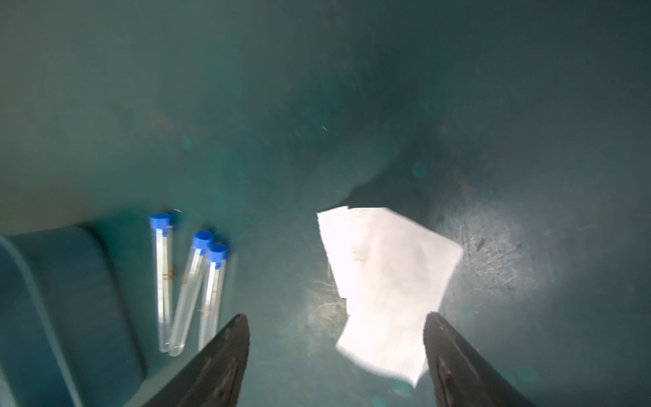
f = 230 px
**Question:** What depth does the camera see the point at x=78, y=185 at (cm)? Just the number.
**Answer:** 29.4

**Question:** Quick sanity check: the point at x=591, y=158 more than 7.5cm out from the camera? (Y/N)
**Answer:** Y

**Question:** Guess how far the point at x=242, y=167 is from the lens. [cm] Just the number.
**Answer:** 20.9

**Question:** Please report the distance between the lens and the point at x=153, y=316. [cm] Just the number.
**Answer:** 28.8

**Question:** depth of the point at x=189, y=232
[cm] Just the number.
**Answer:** 24.4

